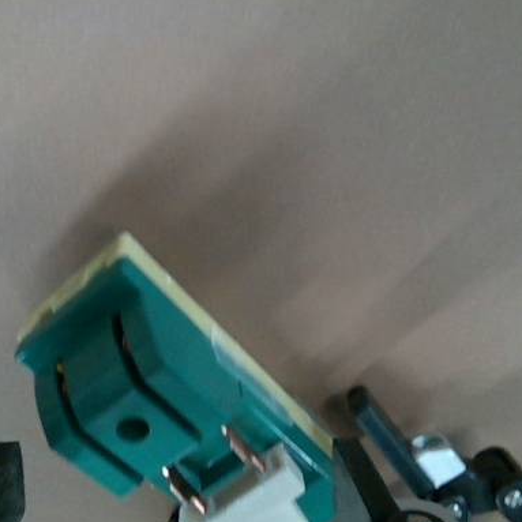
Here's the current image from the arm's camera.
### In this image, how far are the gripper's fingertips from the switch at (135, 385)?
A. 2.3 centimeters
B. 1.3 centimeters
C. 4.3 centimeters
C.

